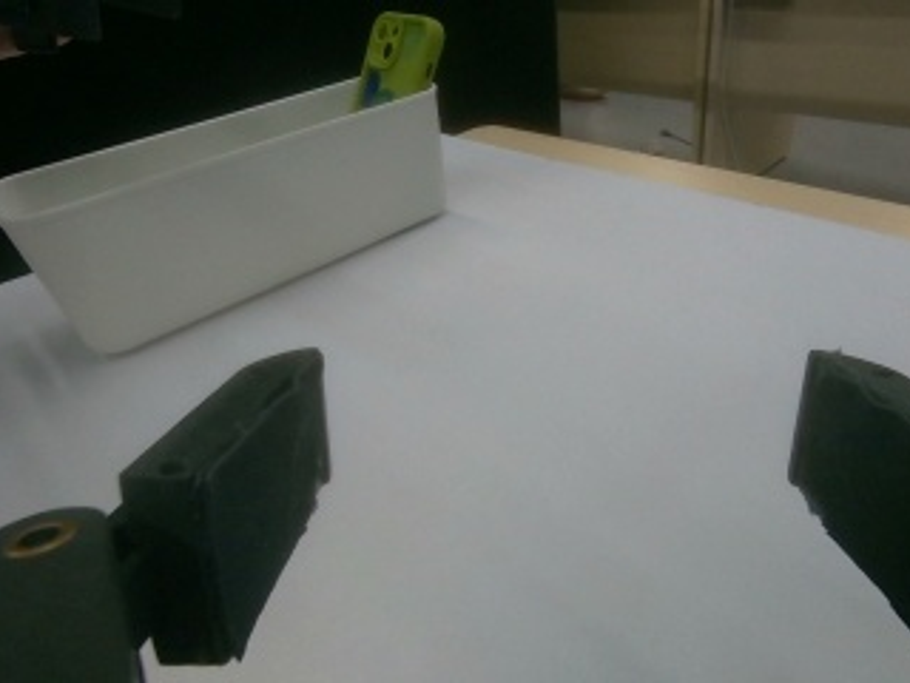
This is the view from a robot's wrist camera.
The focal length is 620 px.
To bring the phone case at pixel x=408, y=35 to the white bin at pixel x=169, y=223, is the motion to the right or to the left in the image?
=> Left.
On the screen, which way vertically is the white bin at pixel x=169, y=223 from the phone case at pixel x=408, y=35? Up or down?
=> Down.
